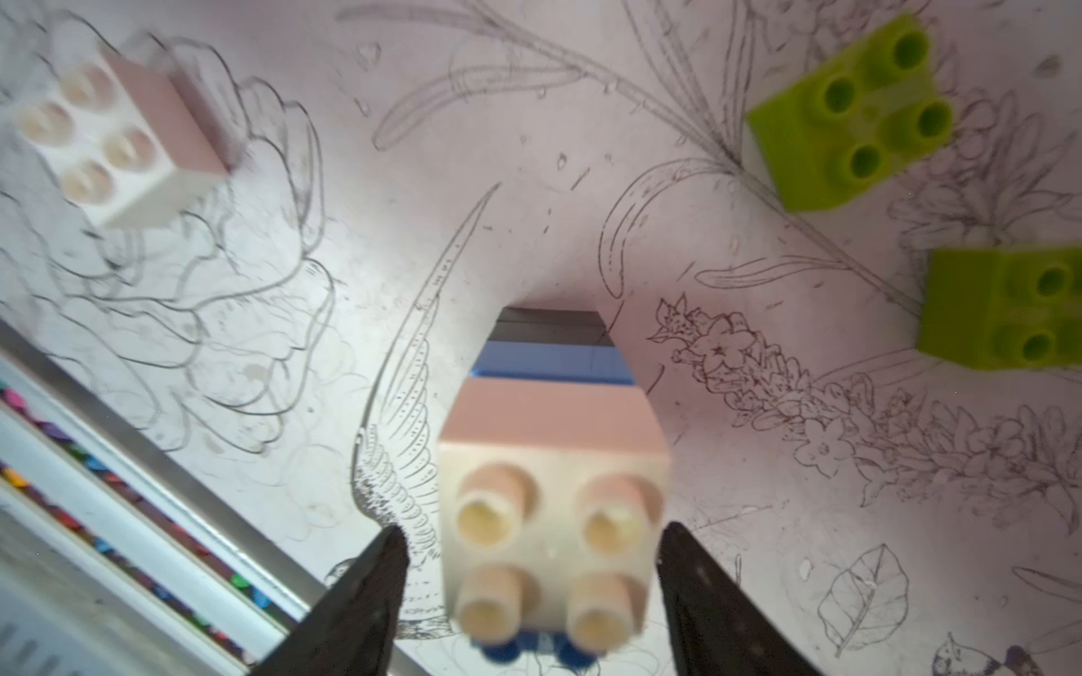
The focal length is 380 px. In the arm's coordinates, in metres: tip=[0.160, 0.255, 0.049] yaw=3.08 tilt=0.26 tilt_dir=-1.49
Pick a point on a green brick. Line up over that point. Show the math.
Green brick: at (862, 118)
Going straight down, the gripper lands at: (539, 454)
Offset right in the image ≈ 0.079 m
Offset up in the image ≈ 0.098 m
Image right, in the arm's axes = (cos(yaw), sin(yaw)) = (cos(3.08), sin(3.08)) = (-0.998, 0.062)
Image up, in the arm's axes = (-sin(yaw), cos(yaw)) = (-0.062, -0.998)
Move = offset right × image right + offset up × image up = 0.079 × (-0.998, 0.062) + 0.098 × (-0.062, -0.998) = (-0.085, -0.093) m
Goal = tip + move = (0.160, 0.255) + (-0.085, -0.093) = (0.075, 0.162) m
Distance to move = √((-0.085)² + (-0.093)²) = 0.126 m
Lined up to begin with (within 0.02 m)? 0.126 ≥ 0.02, so no
